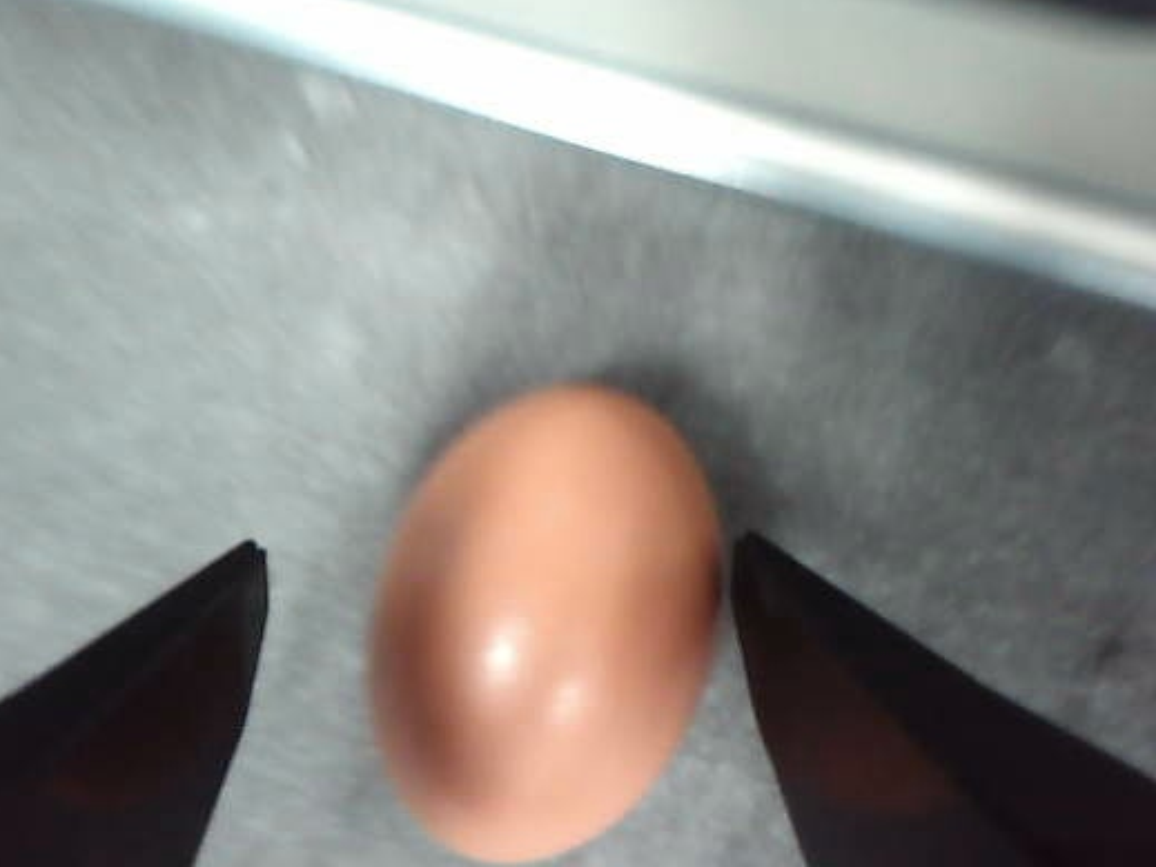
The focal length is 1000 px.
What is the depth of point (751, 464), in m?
0.15
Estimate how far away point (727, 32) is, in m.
0.13
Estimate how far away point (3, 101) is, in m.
0.18
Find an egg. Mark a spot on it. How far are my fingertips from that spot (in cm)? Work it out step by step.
Where the fingertips would meet: at (506, 570), depth ~ 12.3 cm
Egg: at (553, 587), depth ~ 11.4 cm
Forward = object depth - fingertip depth = 11.4 - 12.3 = -0.9 cm
Right of the fingertips ~ 0.5 cm
Down from the fingertips ~ 0.0 cm
Total distance = sqrt(forward**2 + right**2 + down**2) = sqrt((-0.9)**2 + 0.5**2 + 0.0**2) = 1.0 cm
